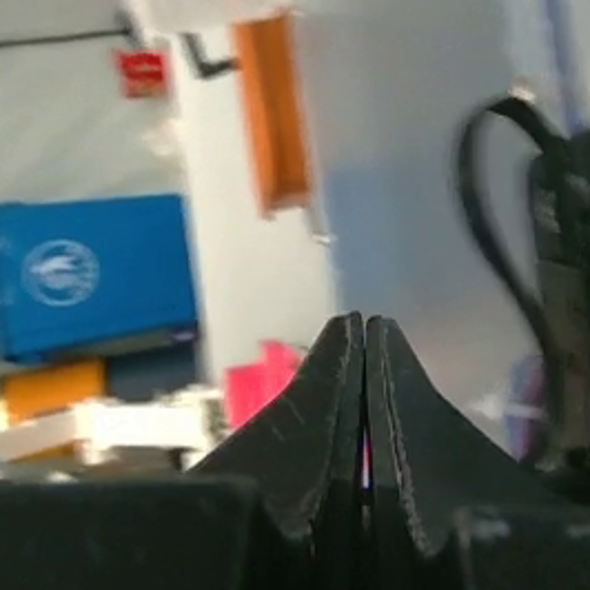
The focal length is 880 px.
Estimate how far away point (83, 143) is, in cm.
211.2
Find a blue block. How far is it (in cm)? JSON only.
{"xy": [78, 273], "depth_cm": 185.5}
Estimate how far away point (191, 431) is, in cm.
91.4
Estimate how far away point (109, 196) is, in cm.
207.5
